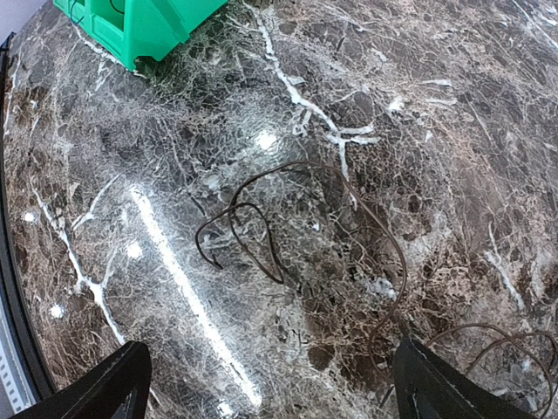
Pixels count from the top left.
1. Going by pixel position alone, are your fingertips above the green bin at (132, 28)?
No.
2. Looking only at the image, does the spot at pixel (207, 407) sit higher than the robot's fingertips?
No.
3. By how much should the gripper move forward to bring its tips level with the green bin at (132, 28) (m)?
Along where the gripper points, the separation between its tips and the green bin at (132, 28) is 0.173m.
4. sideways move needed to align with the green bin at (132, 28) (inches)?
To be in line with the green bin at (132, 28), the fingertips should slide 4.4in left.
